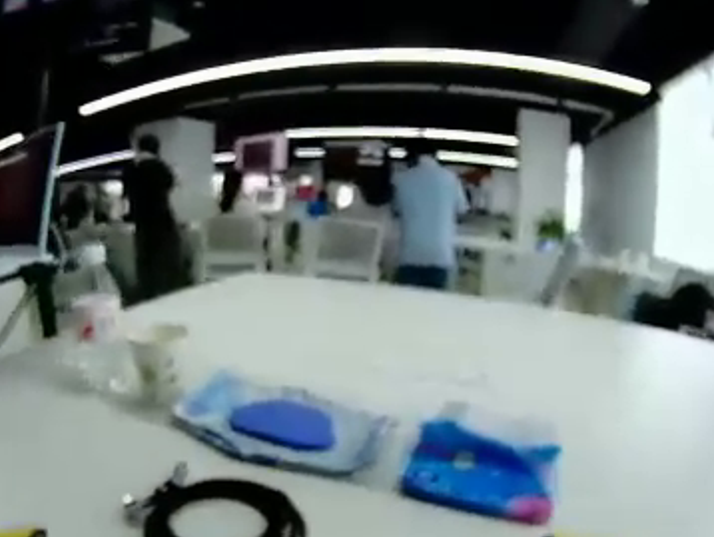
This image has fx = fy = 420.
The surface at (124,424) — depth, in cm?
36.1 centimetres
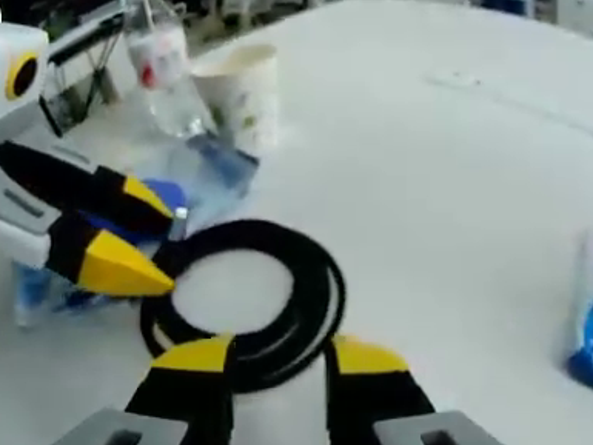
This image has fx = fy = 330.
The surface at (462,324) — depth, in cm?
14.3 centimetres
